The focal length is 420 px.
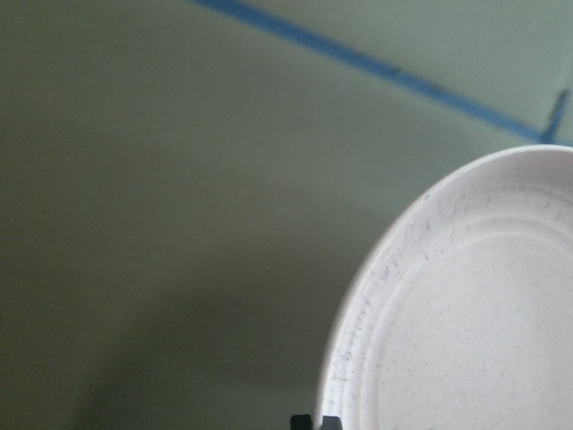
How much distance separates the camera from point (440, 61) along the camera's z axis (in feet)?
0.84

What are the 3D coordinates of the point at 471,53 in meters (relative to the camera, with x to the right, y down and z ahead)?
(0.116, -0.103, 0.261)

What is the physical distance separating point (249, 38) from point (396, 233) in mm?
130

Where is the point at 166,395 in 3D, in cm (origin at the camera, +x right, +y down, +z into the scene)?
(-6.6, 9.8, 23.0)

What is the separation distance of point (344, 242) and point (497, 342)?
9.5 centimetres

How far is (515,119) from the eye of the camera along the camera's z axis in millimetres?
277

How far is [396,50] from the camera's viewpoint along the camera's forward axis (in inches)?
9.72

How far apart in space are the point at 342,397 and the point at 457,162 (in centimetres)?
16.8

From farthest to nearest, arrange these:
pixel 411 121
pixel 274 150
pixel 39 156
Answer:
pixel 411 121
pixel 274 150
pixel 39 156

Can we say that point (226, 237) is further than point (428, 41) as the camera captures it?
No

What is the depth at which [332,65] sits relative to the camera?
0.778 feet

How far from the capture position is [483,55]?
264 mm

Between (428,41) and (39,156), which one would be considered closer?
(39,156)

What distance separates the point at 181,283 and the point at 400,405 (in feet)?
0.41

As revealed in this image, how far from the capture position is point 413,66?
0.25 metres

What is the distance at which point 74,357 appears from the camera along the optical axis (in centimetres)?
21.4

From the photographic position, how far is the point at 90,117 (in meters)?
0.20

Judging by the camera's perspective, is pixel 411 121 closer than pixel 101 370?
No

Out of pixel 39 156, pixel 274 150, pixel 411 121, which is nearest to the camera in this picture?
pixel 39 156

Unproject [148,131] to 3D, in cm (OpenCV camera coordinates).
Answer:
(-7.1, -4.4, 21.3)

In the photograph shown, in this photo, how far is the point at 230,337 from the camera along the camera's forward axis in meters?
0.24

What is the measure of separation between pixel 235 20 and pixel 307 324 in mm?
175

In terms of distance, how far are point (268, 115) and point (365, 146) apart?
6.2cm
